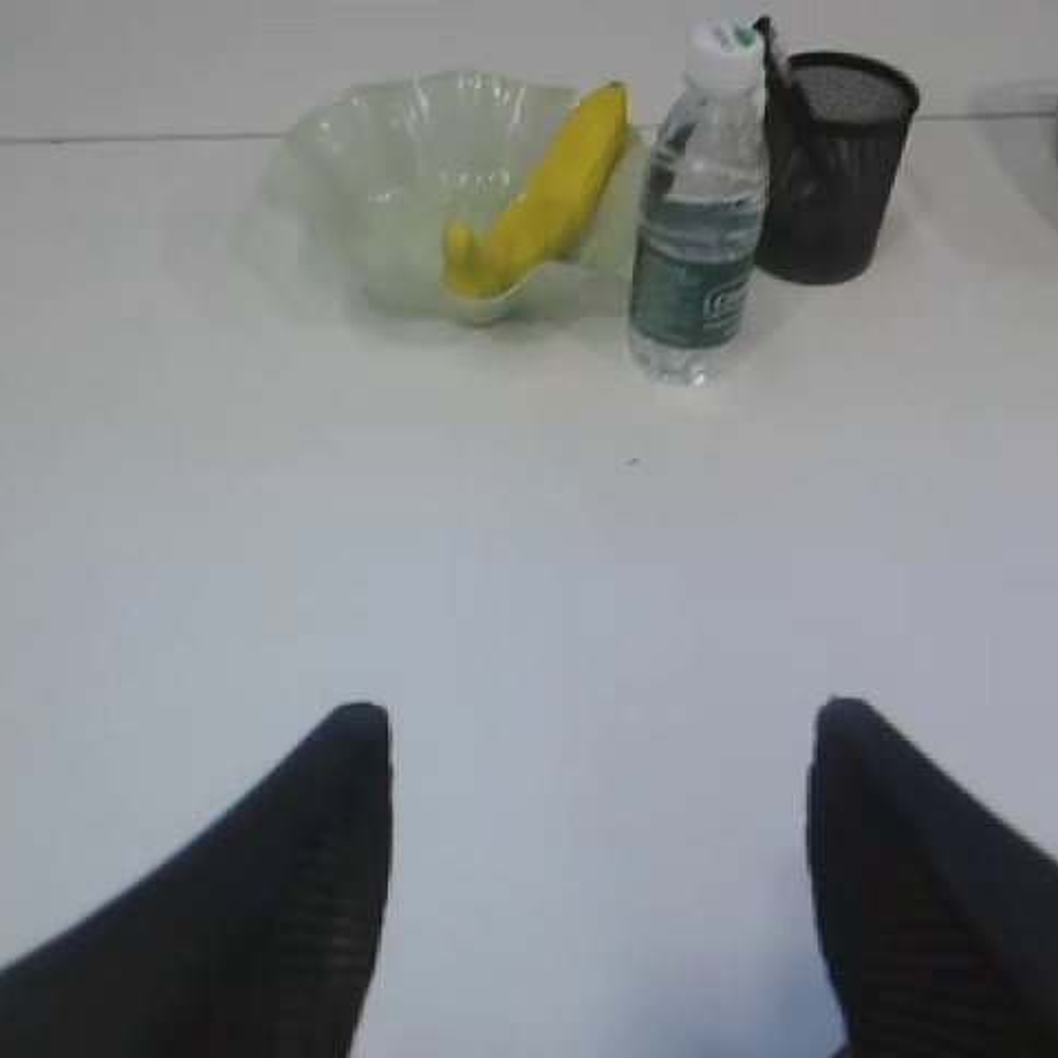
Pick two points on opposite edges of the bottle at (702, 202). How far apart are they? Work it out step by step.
True span ≈ 5.5 cm
Edges: (644, 195), (763, 210)
Span in pixels = √((763 − 644)² + (210 − 195)²) = 120 px
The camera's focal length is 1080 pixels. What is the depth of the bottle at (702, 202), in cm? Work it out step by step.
Distance = focal length × true span ÷ span in pixels = 1080 × 5.5 ÷ 120 = 49.5 cm
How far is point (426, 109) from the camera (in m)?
0.66
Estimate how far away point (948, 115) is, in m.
0.77
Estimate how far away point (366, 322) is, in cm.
59.4
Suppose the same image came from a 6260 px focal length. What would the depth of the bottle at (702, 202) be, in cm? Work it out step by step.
Distance = focal length × true span ÷ span in pixels = 6260 × 5.5 ÷ 120 = 286.9 cm
